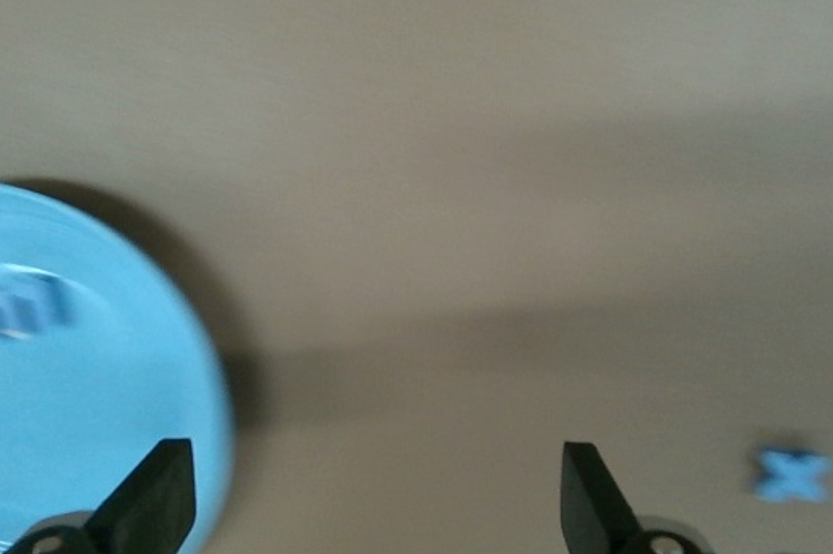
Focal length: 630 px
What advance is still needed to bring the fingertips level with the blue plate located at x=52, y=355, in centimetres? 11.3 centimetres
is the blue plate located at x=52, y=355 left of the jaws yes
